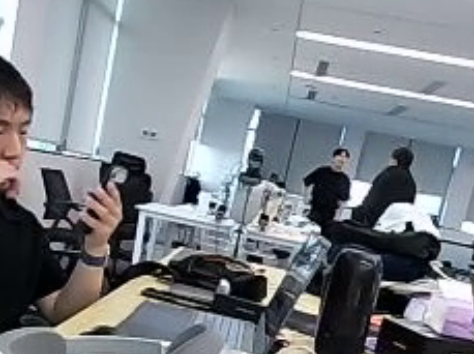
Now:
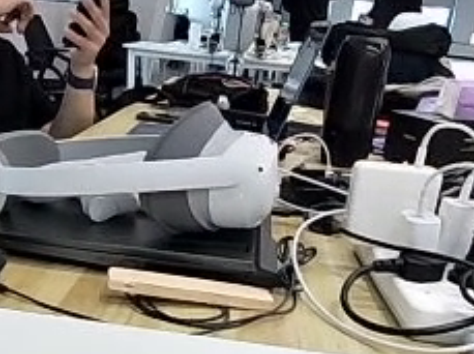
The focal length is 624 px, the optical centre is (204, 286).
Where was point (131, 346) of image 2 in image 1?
out of view
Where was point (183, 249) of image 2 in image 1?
out of view
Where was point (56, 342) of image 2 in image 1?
out of view
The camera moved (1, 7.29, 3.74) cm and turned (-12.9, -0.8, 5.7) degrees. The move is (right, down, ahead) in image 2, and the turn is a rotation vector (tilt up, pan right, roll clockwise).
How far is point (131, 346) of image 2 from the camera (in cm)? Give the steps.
Match in image 1: out of view, so can't triangulate
Estimated depth ≈ 42.7 cm
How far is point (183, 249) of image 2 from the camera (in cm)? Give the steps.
Match in image 1: out of view, so can't triangulate
Estimated depth ≈ 55.1 cm
